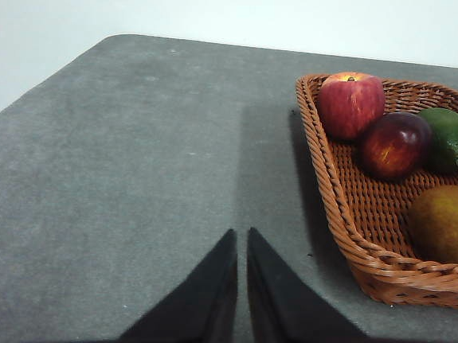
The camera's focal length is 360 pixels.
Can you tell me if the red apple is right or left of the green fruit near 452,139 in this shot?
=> Left.
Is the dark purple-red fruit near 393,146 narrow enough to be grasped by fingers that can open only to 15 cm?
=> Yes.
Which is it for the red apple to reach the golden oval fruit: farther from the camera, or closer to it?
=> Closer.
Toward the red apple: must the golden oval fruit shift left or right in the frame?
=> Left.
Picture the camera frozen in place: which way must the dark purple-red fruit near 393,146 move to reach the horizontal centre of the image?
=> Left.
